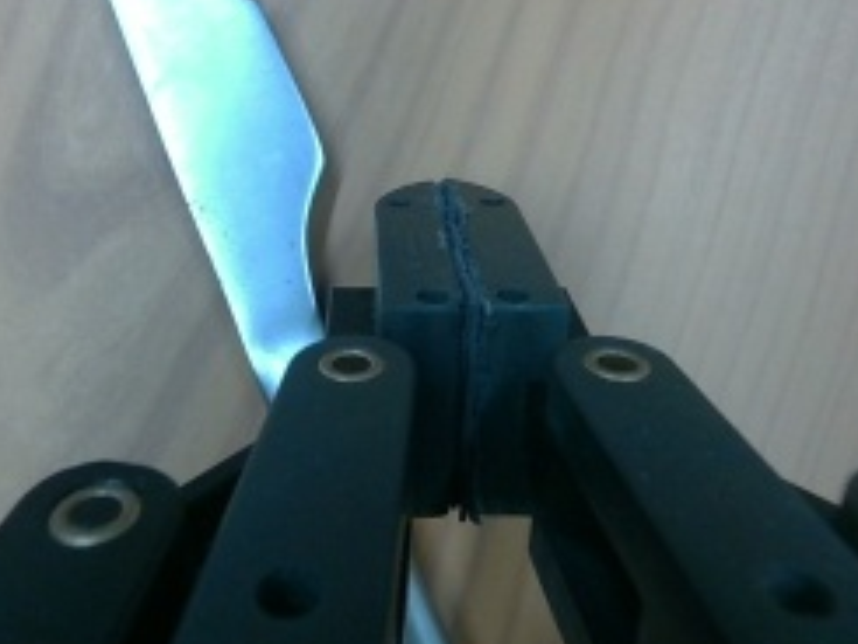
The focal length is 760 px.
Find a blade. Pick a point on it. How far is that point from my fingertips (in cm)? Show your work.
Where the fingertips would meet: at (453, 290), depth ≈ 11.2 cm
Blade: at (232, 120), depth ≈ 11.5 cm
Forward = object depth − fingertip depth = 11.5 − 11.2 = 0.3 cm
Right of the fingertips ≈ -3.3 cm
Down from the fingertips ≈ -2.6 cm
Total distance = √(forward² + right² + down²) = √(0.3² + (-3.3)² + (-2.6)²) = 4.2 cm
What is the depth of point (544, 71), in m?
0.115
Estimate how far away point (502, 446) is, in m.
0.081
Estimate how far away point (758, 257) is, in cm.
11.1
